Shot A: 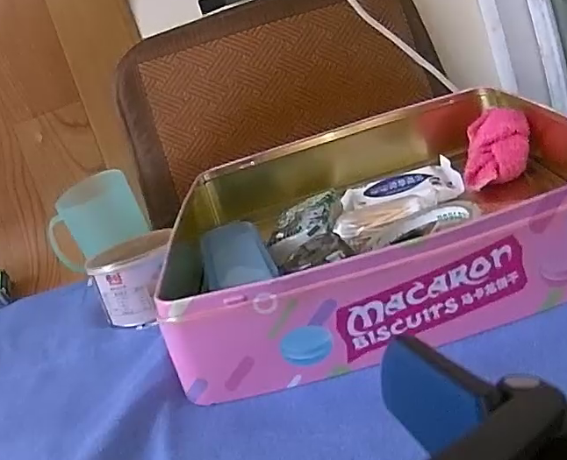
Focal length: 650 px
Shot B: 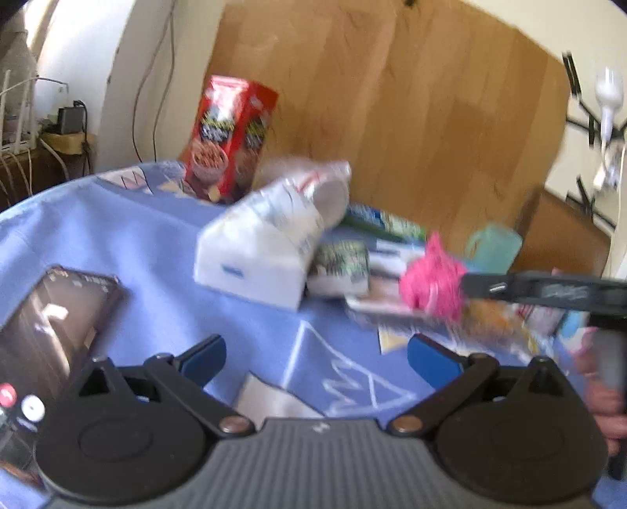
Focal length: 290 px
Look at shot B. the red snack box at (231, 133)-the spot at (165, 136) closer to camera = the red snack box at (231, 133)
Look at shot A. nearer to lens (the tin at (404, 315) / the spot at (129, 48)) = the tin at (404, 315)
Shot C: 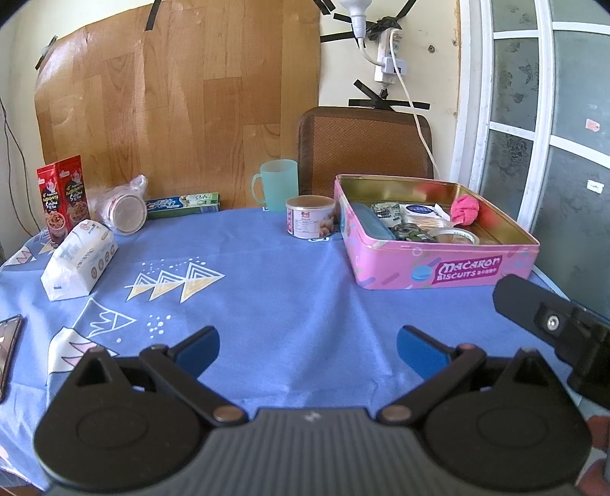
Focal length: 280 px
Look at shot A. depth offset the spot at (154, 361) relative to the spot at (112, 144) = -0.31 metres
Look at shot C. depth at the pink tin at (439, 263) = 0.33 metres
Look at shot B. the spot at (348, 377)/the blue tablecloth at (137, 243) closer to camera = the spot at (348, 377)
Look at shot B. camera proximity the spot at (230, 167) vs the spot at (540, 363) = the spot at (540, 363)
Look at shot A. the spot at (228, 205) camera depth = 0.64 metres
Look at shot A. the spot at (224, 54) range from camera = 0.69 metres
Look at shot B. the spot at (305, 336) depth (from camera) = 0.20 metres
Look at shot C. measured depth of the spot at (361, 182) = 0.59 metres
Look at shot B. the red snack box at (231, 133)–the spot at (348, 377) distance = 0.34 metres
